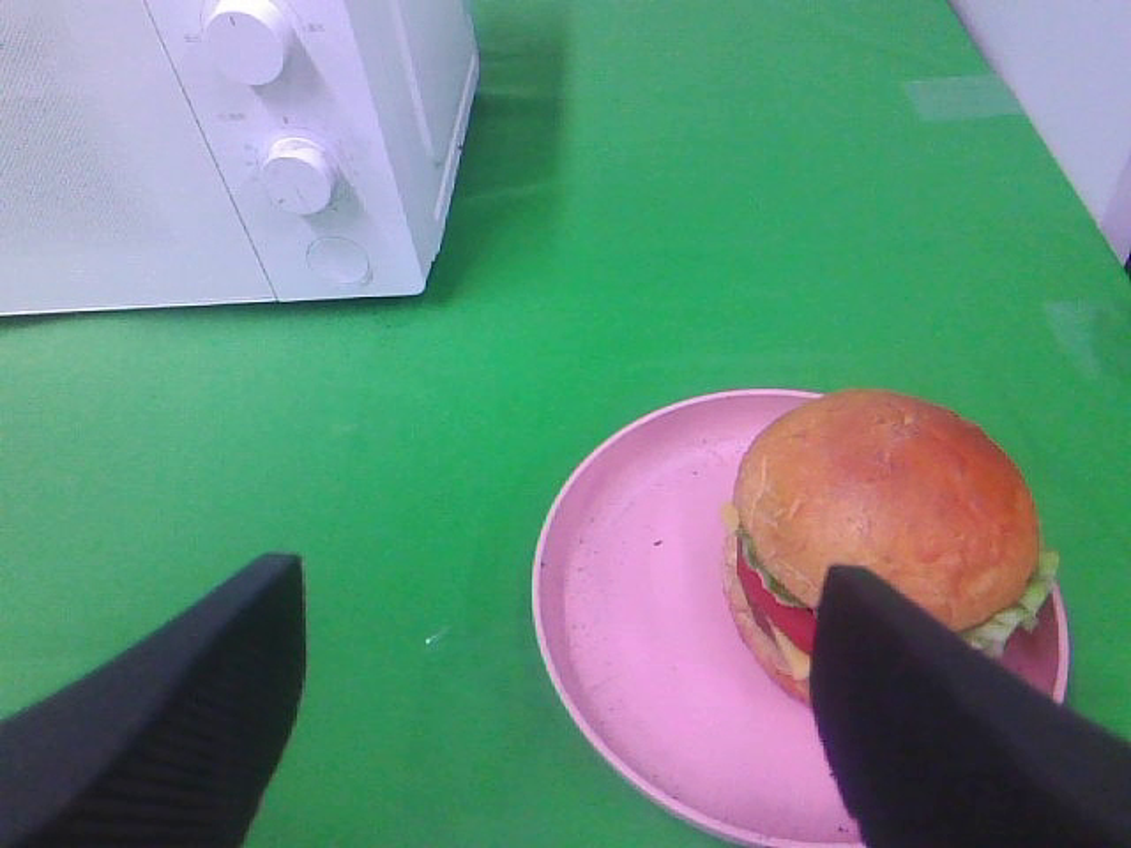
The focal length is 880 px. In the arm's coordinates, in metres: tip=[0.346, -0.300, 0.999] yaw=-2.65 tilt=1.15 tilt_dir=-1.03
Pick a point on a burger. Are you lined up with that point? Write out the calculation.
Burger: at (884, 513)
Going straight down, the gripper lands: below the image
Error right in the image ≈ 0.089 m
Error up in the image ≈ 0.102 m
Image right, in the arm's axes = (cos(yaw), sin(yaw)) = (cos(-2.65), sin(-2.65)) = (-0.882, -0.472)
Image up, in the arm's axes = (-sin(yaw), cos(yaw)) = (0.472, -0.882)
Move = error right × image right + error up × image up = 0.089 × (-0.882, -0.472) + 0.102 × (0.472, -0.882) = (-0.030, -0.132) m
New position = tip + move = (0.346, -0.300) + (-0.030, -0.132) = (0.316, -0.432) m
Distance to move = √((-0.030)² + (-0.132)²) = 0.135 m
Lined up (within 0.02 m)? 0.135 ≥ 0.02, so no
